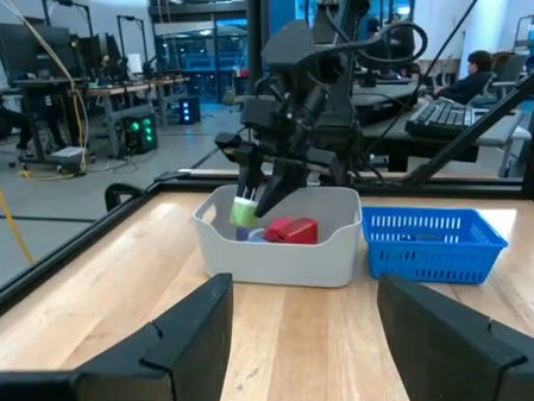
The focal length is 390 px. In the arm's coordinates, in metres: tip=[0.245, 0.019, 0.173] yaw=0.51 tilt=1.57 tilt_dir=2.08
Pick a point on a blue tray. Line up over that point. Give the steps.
Blue tray: pixel (433, 244)
Where the gripper would land: below the picture
Gap right in the picture ≈ 0.167 m
Gap up in the picture ≈ 0.290 m
Picture right, in the arm's axes = (cos(yaw), sin(yaw)) = (cos(0.51), sin(0.51)) = (0.873, 0.488)
Picture up, in the arm's axes = (-sin(yaw), cos(yaw)) = (-0.488, 0.873)
Move = gap right × picture right + gap up × picture up = 0.167 × (0.873, 0.488) + 0.290 × (-0.488, 0.873) = (0.004, 0.335) m
New position = tip + move = (0.245, 0.019) + (0.004, 0.335) = (0.249, 0.354) m
Distance to move = √(0.004² + 0.335²) = 0.335 m
Lined up already (within 0.02 m)? 0.335 ≥ 0.02, so no
